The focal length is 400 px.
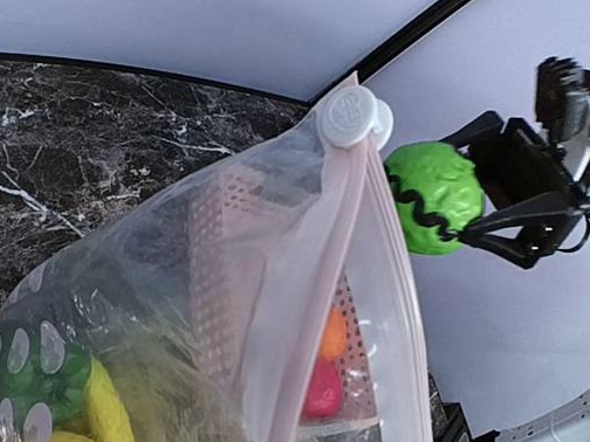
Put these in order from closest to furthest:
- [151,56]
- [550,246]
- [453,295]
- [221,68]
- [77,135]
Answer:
1. [550,246]
2. [77,135]
3. [151,56]
4. [221,68]
5. [453,295]

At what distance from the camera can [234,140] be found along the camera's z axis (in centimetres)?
60.3

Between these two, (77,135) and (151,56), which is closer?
(77,135)

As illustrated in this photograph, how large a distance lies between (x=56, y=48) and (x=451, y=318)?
82.4cm

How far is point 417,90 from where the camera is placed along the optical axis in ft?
2.550

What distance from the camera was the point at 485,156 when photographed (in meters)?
0.301

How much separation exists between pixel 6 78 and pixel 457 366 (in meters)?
0.900

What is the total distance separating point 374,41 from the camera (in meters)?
0.758

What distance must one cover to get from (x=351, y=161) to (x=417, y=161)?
0.157 m

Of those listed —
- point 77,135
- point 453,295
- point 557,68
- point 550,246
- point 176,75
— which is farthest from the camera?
point 453,295

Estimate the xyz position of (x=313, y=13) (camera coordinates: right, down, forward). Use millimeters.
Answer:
(36, -347, 613)

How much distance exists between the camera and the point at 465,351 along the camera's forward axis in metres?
0.734

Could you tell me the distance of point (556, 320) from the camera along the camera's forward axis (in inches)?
24.38

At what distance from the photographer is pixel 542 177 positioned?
25.6cm

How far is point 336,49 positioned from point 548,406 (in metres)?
0.808

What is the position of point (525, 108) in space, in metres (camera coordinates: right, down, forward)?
(0.427, -0.211, 0.643)

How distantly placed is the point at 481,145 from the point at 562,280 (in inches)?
19.42

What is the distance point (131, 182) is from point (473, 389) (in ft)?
2.421

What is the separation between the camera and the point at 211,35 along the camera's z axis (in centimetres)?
56.4

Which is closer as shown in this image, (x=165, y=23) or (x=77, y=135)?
(x=77, y=135)

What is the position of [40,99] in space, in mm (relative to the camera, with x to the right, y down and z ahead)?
(-290, -145, 385)

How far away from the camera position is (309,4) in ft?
1.926

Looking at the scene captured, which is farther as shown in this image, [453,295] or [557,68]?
[453,295]
